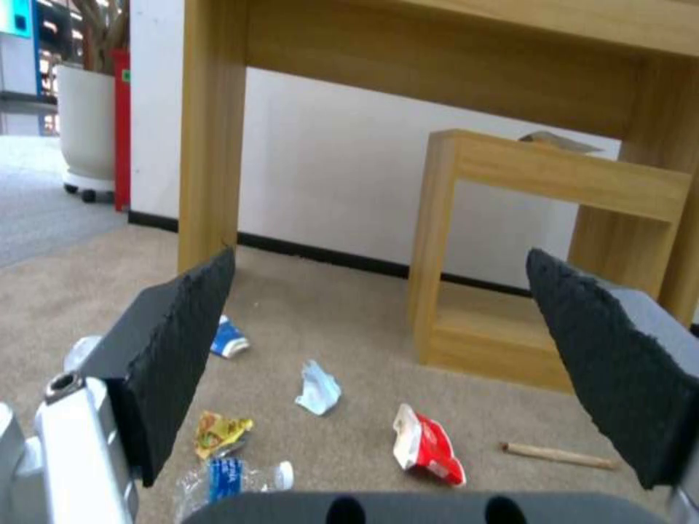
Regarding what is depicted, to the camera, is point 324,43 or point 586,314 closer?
point 586,314

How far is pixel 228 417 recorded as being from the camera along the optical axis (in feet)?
2.205

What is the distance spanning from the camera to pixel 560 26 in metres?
0.830

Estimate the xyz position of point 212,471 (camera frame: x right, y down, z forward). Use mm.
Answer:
(-193, 219, 487)

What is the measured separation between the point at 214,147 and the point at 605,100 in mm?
1258

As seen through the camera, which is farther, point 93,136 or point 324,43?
point 93,136

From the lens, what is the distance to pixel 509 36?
1114 mm

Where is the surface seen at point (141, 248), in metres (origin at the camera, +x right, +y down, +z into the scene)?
(-0.808, -0.041, 1.347)

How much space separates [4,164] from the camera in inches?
84.80

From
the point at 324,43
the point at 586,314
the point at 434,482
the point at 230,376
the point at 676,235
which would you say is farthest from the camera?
the point at 324,43

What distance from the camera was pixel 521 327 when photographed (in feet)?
3.413

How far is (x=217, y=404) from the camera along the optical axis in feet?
2.292

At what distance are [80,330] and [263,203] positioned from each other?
33.28 inches

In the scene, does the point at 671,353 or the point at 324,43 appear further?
the point at 324,43

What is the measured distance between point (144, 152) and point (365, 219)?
0.998 metres

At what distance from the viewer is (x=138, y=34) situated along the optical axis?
1.454m

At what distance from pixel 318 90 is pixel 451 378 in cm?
104.5

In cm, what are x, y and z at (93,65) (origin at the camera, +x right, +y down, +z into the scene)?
(-130.5, -75.0, 176.1)

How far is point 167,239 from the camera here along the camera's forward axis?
147.7cm

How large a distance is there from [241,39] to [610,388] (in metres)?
1.265

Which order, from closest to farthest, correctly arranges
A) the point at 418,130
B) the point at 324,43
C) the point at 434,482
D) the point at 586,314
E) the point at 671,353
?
the point at 671,353 < the point at 586,314 < the point at 434,482 < the point at 324,43 < the point at 418,130

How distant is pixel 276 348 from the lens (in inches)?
35.84

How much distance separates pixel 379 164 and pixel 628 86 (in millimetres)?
883
